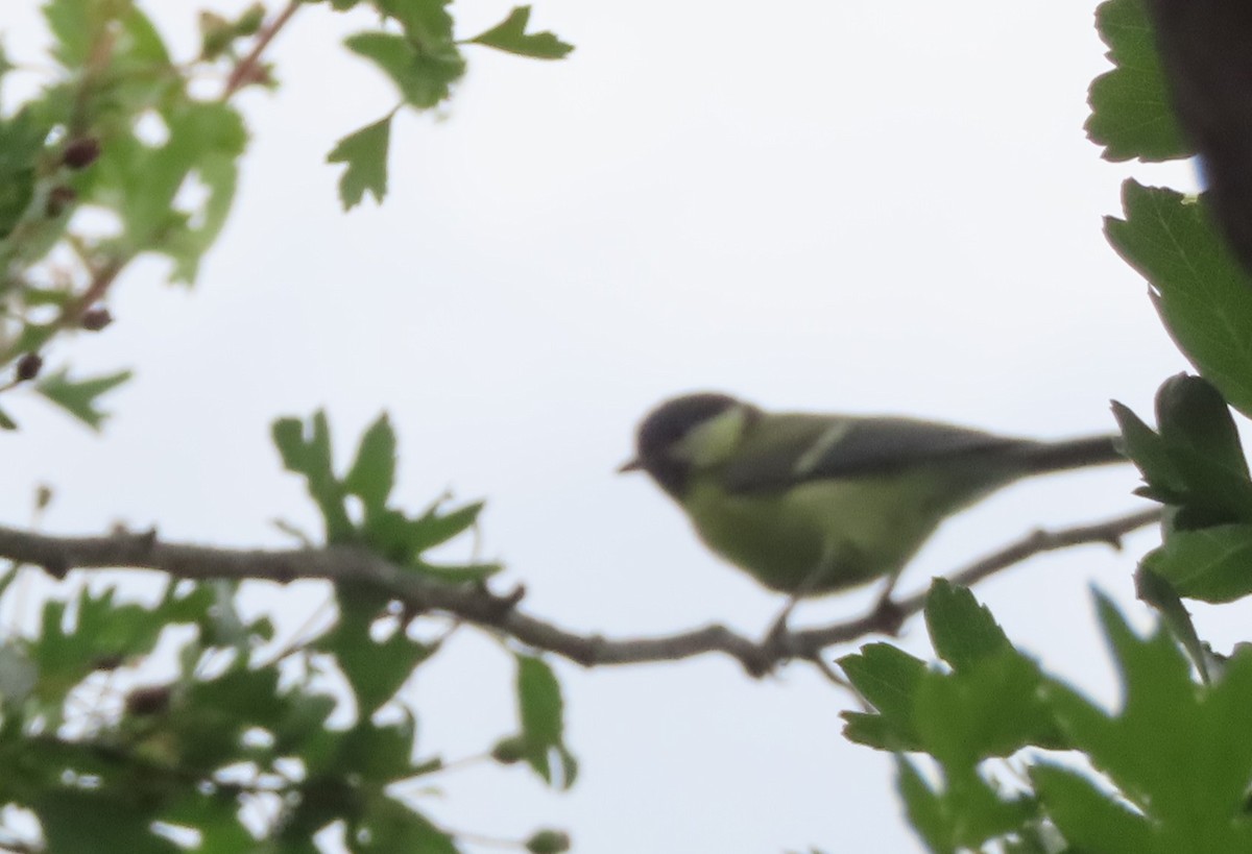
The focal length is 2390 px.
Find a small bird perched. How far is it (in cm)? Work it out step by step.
Position in the image: (831, 484)
Endpoints: (620, 468), (1123, 461)
Span in the image = √((1123 − 620)² + (468 − 461)²) = 503 px
Actual span ≈ 12.3 cm
Distance = focal length × actual span ÷ span in the image = 2390 × 12.3 ÷ 503 = 58.4 cm
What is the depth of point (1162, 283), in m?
0.26
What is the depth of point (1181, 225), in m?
0.26
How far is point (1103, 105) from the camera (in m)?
0.27
